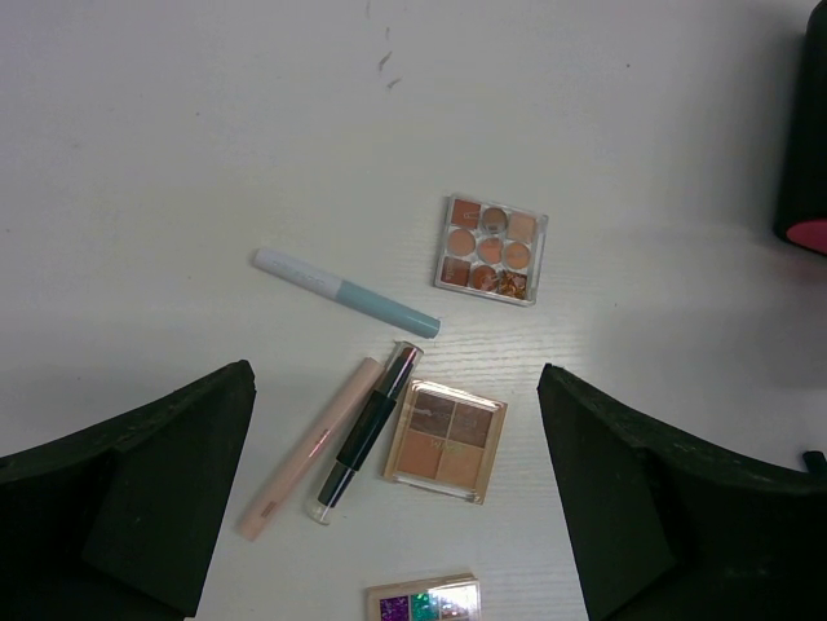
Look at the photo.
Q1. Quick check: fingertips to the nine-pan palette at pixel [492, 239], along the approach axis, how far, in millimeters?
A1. Around 179 millimeters to go.

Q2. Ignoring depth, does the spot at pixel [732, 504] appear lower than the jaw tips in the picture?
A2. Yes.

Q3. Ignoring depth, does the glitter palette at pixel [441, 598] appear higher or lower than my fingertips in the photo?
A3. The glitter palette at pixel [441, 598] is lower in the photo.

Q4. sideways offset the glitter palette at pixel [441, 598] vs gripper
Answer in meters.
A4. About 0.021 meters to the right, I think.

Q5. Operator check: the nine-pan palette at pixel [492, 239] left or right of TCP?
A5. Looks like right.

